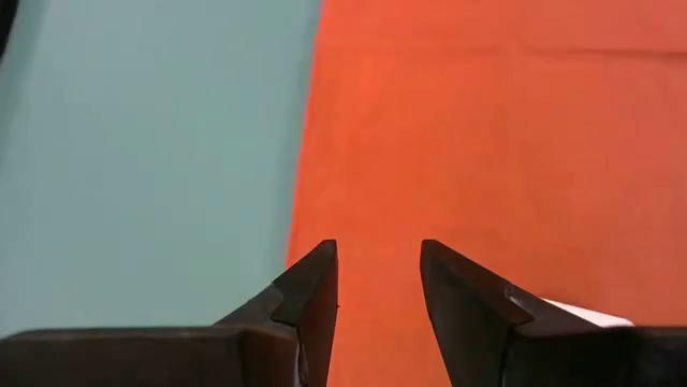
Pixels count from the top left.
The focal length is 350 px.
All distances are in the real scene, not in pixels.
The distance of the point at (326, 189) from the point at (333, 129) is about 44 millimeters.
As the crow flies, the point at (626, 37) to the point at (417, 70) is 135 millimeters.
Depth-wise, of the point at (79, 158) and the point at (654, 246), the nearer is the point at (654, 246).
